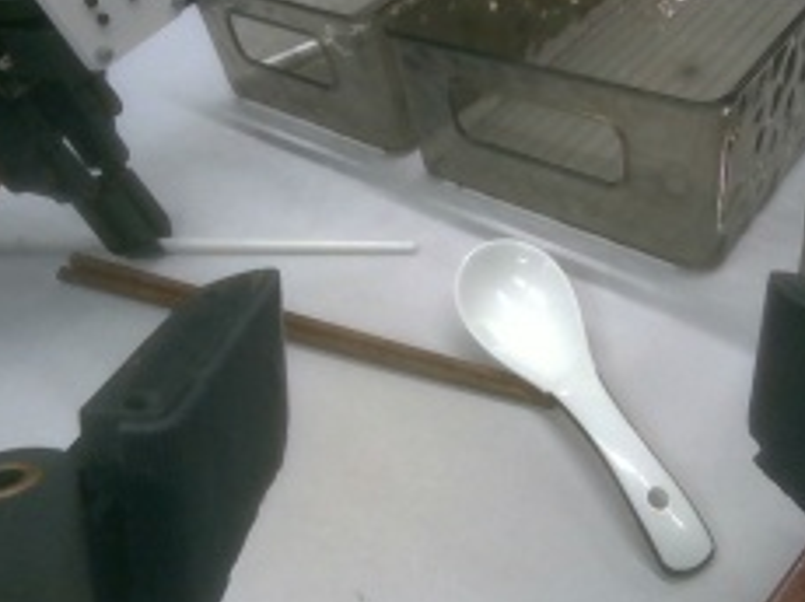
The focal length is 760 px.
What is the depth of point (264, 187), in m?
0.39
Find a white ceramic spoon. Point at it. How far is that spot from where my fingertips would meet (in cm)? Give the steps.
Where the fingertips would meet: pixel (510, 310), depth ≈ 11.2 cm
White ceramic spoon: pixel (551, 337), depth ≈ 27.1 cm
Ahead = object depth - fingertip depth = 27.1 - 11.2 = 15.9 cm
Right of the fingertips ≈ 2.7 cm
Down from the fingertips ≈ 1.9 cm
Total distance = sqrt(ahead^2 + right^2 + down^2) = sqrt(15.9^2 + 2.7^2 + 1.9^2) = 16.2 cm
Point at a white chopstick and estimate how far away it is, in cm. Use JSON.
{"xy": [288, 246], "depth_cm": 35.0}
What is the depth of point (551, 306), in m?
0.28
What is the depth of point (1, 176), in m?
0.31
